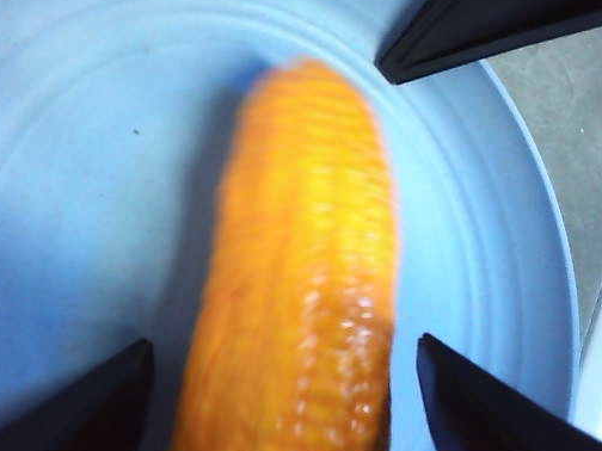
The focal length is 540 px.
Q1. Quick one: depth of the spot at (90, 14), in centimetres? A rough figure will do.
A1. Roughly 14 cm from the viewpoint.

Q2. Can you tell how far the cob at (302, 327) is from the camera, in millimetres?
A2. The camera is 109 mm from the cob at (302, 327).

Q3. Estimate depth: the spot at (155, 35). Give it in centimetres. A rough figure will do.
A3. About 15 cm from the camera.

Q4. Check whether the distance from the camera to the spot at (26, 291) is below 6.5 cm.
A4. nope

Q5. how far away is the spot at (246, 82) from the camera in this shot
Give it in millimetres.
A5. The camera is 165 mm from the spot at (246, 82).

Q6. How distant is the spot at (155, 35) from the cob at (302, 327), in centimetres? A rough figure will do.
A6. Roughly 9 cm.

